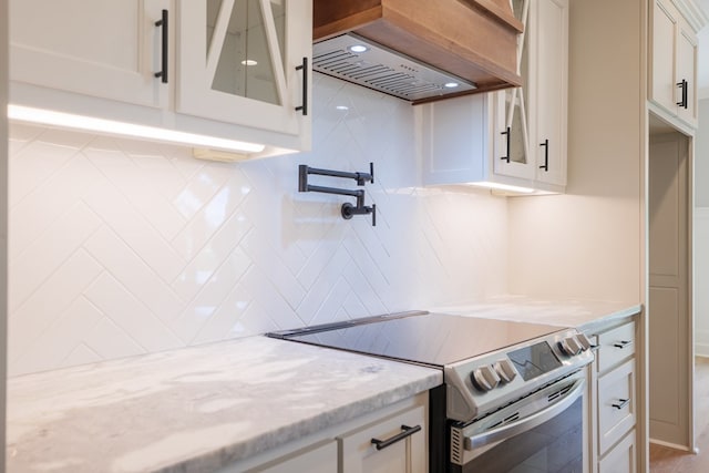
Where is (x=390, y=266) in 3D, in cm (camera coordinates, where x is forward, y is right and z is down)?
(217, 15, 12)

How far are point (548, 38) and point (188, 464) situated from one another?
252 cm

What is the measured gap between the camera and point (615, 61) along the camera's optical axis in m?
2.64

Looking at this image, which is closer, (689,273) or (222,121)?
(222,121)

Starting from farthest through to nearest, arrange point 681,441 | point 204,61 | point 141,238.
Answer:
point 681,441, point 141,238, point 204,61

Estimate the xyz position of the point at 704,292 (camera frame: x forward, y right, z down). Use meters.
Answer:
(5.54, 3.65, 0.59)

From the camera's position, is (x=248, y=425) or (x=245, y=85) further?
(x=245, y=85)

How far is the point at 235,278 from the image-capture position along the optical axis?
1596 millimetres

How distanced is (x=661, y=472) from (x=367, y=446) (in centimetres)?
251

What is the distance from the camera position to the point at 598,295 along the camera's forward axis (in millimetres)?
2645

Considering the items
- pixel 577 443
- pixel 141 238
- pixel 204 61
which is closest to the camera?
pixel 204 61

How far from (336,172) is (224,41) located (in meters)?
0.74

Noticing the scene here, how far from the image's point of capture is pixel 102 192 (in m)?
1.30

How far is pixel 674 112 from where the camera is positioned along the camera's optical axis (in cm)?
286

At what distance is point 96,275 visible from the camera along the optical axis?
1.29 metres

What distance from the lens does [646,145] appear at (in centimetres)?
255

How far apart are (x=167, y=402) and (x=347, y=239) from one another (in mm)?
1089

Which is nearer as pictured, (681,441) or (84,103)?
(84,103)

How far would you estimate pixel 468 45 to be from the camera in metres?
1.77

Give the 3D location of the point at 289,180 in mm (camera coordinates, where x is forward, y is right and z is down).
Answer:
(1763, -215, -188)

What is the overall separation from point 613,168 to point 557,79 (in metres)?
0.52

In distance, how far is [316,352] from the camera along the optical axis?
1.41 metres

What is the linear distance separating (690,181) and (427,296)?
1.93 m
